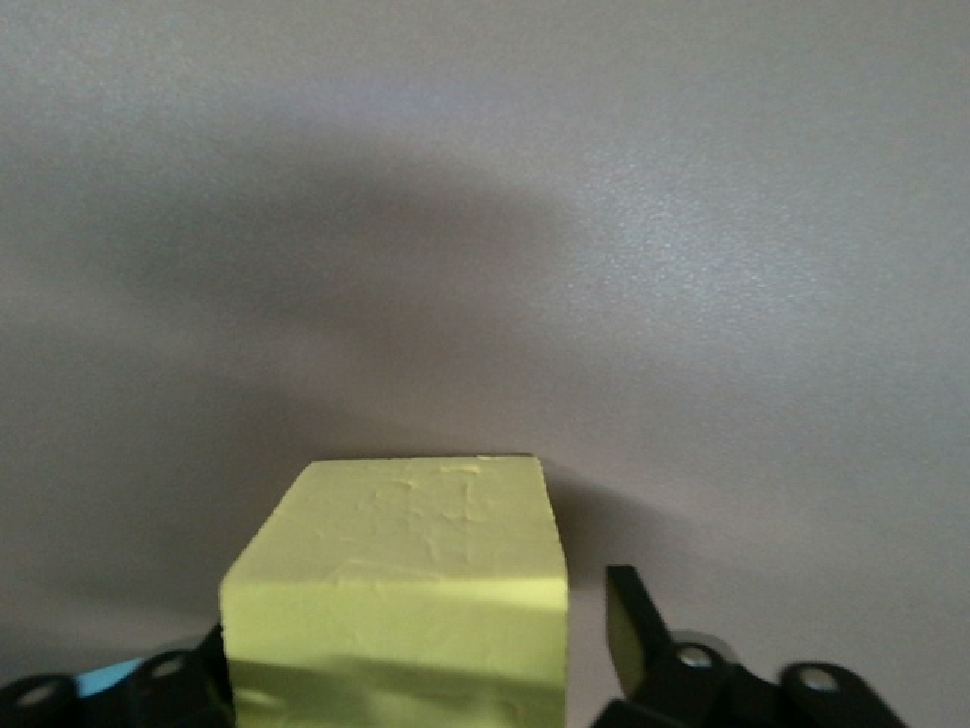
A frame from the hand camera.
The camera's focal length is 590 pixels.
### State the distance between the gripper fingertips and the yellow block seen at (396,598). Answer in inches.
2.7 inches, roughly.

